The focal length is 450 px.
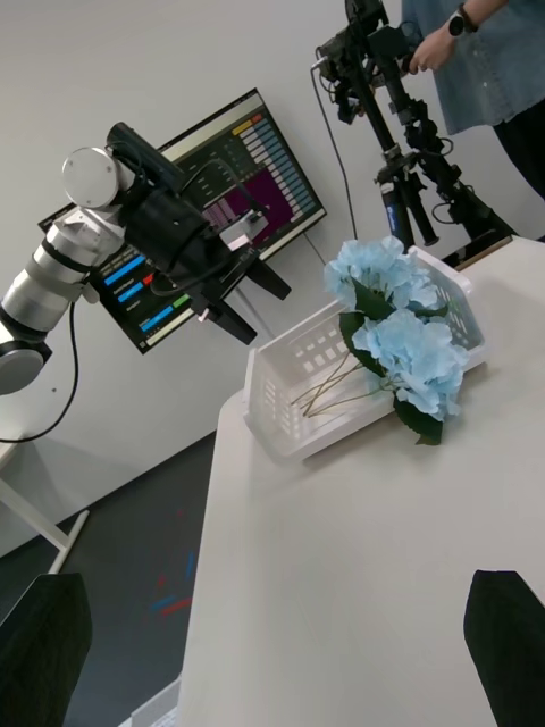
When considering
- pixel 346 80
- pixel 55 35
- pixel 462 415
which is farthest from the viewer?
pixel 55 35

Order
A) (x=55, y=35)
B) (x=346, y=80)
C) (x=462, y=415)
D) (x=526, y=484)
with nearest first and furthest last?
(x=526, y=484)
(x=462, y=415)
(x=346, y=80)
(x=55, y=35)

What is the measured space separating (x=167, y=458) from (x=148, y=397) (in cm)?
44.2

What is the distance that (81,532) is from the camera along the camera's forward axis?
9.296ft

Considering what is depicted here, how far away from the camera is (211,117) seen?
6.229 feet

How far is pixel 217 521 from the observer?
70.4cm

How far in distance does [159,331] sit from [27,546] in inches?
84.63

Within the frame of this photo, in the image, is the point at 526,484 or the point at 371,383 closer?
the point at 526,484

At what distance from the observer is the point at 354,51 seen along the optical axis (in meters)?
0.906

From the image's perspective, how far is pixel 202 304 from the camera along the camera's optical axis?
1.735 feet

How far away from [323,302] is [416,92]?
1.072 meters

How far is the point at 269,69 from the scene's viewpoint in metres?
1.961

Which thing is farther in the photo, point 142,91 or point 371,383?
point 142,91

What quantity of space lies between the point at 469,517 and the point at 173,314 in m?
1.675

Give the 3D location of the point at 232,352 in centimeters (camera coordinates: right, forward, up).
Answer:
(-19.7, 254.8, 7.0)

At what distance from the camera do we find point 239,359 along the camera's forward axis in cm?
257.2

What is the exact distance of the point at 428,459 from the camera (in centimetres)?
54.1

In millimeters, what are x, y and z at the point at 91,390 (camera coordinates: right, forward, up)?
(-1020, 2592, -146)

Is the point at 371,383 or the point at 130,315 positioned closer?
the point at 371,383

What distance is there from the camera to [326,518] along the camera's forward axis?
0.566 meters

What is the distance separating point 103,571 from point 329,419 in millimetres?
2071

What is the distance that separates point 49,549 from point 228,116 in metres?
2.715

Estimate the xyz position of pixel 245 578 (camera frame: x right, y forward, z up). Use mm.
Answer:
(-27, 567, -273)
